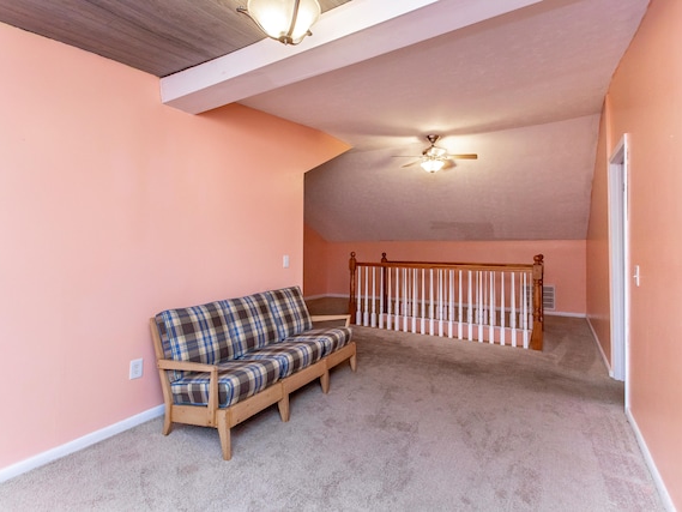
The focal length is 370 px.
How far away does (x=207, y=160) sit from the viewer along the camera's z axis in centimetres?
293

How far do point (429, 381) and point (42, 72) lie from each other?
343cm

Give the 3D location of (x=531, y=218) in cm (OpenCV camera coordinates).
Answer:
(306, -59, 588)

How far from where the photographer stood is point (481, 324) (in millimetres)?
4591

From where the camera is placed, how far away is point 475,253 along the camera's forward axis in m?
7.01

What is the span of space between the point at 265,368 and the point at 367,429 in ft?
2.53

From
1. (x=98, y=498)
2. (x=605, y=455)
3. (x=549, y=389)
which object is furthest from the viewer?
(x=549, y=389)

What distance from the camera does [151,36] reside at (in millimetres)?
2053

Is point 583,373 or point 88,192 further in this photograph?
point 583,373

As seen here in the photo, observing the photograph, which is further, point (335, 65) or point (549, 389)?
point (549, 389)

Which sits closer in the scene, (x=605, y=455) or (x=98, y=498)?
(x=98, y=498)

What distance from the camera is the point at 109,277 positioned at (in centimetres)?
234

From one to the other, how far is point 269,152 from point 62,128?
169 cm

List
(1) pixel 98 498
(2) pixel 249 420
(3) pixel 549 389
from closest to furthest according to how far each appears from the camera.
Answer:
(1) pixel 98 498 < (2) pixel 249 420 < (3) pixel 549 389

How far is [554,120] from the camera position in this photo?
149 inches

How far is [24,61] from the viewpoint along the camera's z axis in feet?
6.50

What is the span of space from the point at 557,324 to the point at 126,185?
5.89m

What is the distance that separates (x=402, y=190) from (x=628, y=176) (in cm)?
356

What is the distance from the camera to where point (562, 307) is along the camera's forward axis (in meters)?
6.40

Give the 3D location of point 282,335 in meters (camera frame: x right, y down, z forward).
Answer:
(-0.50, 0.67, 3.11)

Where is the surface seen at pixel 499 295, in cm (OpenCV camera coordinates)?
(284, 71, 658)

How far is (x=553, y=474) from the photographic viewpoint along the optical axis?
1893 millimetres

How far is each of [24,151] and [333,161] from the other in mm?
3977
